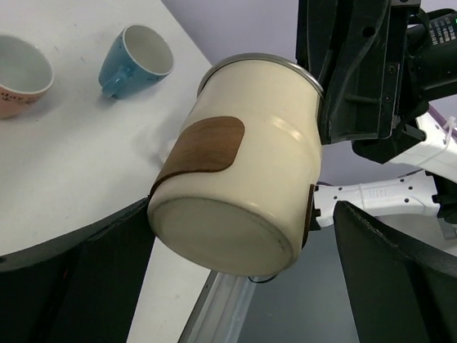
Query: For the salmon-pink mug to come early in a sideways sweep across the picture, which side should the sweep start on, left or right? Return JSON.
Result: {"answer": "left"}
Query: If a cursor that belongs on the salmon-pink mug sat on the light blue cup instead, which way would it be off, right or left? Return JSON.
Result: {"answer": "right"}
